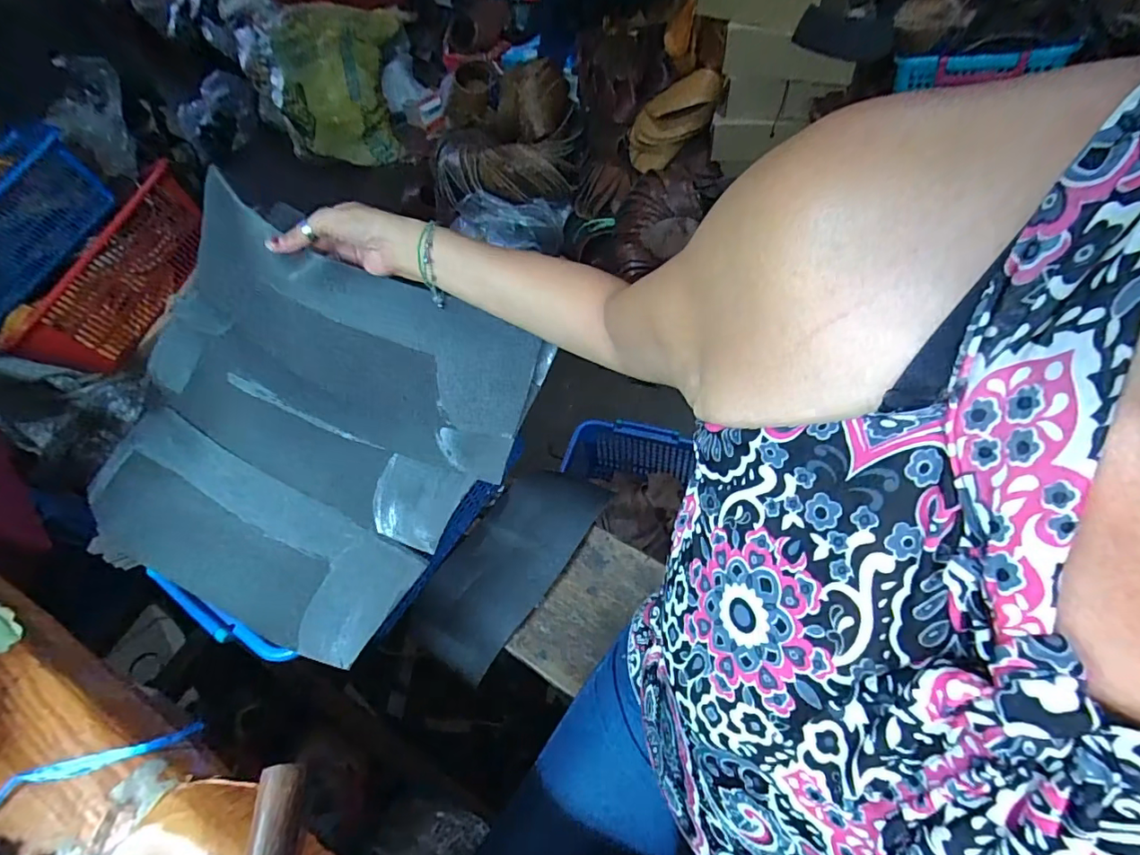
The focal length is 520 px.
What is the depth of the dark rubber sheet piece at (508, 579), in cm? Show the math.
Endpoints: (576, 479), (437, 658)
Physical size ≈ 31.5 cm
Size in pixels = √((576 − 437)² + (658 − 479)²) = 227 px
Depth = focal length × physical size / size in pixels = 520 × 31.5 / 227 = 72.2 cm
